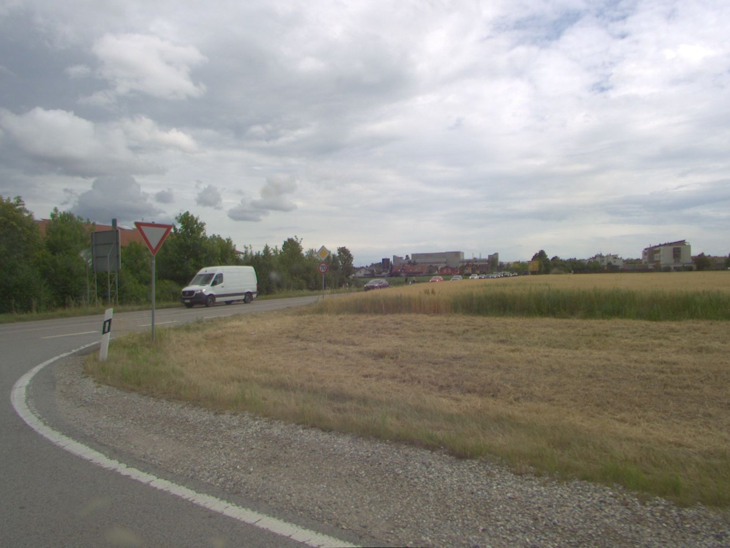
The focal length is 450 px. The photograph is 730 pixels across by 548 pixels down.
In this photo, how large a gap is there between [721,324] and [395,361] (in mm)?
10601

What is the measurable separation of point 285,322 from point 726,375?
11.6 m

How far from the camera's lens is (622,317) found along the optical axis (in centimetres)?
1496

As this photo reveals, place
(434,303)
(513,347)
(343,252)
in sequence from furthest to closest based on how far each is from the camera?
1. (343,252)
2. (434,303)
3. (513,347)

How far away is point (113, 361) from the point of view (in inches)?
320

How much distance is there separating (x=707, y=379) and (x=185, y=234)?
140 ft

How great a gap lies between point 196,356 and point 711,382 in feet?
29.2

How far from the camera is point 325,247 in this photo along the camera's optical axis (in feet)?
77.4

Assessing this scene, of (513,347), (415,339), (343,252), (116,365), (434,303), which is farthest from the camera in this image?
(343,252)

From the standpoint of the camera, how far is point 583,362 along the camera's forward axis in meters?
8.20

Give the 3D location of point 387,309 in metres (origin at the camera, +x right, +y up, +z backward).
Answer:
(0.93, -1.39, -18.35)

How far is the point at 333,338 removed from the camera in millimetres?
11357

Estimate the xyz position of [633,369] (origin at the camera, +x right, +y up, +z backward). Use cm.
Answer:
(463, -158, -756)

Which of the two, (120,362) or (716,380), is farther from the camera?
(120,362)

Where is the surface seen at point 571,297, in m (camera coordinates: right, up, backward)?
(7.75, -0.84, -16.52)

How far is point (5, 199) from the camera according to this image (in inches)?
1228

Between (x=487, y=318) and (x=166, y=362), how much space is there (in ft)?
35.9

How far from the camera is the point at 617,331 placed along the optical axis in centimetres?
1186

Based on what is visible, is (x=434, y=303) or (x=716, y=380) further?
(x=434, y=303)

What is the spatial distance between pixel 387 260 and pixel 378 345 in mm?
57713

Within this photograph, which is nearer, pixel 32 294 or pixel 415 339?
pixel 415 339

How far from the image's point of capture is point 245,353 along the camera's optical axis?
9.60 metres

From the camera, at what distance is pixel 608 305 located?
15.5 metres
